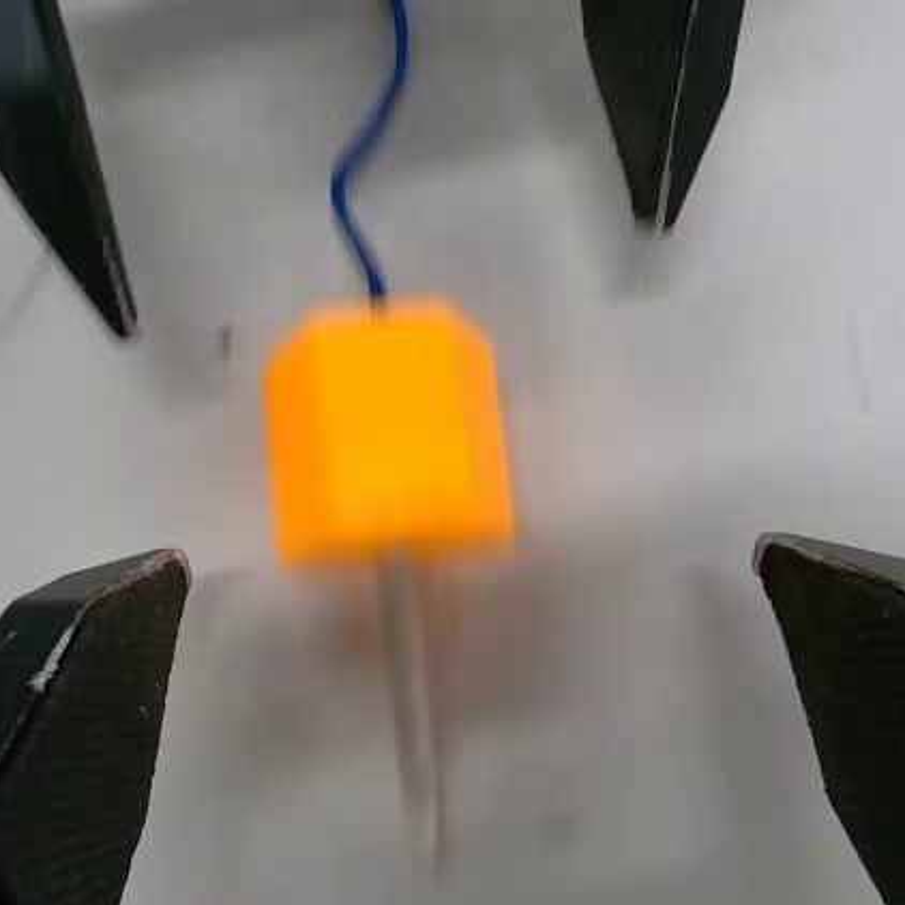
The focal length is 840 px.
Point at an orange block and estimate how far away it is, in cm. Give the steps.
Location: (382, 397)
Edge pixels: (375, 309), (397, 550)
Size in pixels = √((397 - 375)² + (550 - 309)²) = 242 px
Real size ≈ 3.0 cm
Depth = focal length × real size / size in pixels = 840 × 3.0 / 242 = 10.4 cm
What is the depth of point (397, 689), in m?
0.117
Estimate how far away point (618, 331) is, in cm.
12.9
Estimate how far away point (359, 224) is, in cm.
13.3
